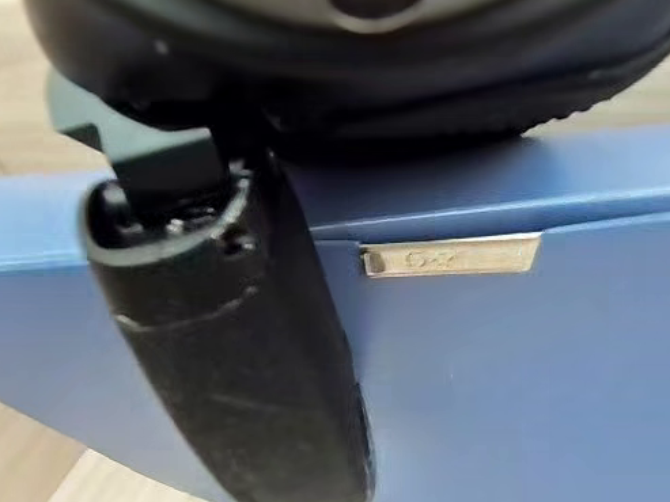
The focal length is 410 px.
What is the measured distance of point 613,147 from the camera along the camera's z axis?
85 millimetres

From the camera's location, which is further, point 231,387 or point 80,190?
point 80,190

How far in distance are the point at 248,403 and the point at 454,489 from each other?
3.89 inches

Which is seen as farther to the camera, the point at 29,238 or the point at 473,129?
the point at 29,238

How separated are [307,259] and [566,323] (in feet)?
0.21

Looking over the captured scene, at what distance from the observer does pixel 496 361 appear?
98 millimetres

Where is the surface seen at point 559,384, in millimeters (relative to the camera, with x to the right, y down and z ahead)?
(57, 34, 102)

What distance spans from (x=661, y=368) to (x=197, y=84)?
0.12m

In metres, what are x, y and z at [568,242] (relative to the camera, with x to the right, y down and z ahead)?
(0.046, -0.002, 0.080)

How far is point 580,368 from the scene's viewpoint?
9.9 centimetres

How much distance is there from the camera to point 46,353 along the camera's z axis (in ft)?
0.34

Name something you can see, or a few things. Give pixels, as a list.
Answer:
- blue folder (566, 390)

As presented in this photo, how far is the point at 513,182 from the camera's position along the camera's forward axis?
7.8cm

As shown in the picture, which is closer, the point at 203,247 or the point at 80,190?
the point at 203,247

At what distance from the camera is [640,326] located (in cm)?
9.1

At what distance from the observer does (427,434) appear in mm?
114

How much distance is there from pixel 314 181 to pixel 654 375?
0.10 metres

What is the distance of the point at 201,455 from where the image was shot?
3.07 inches
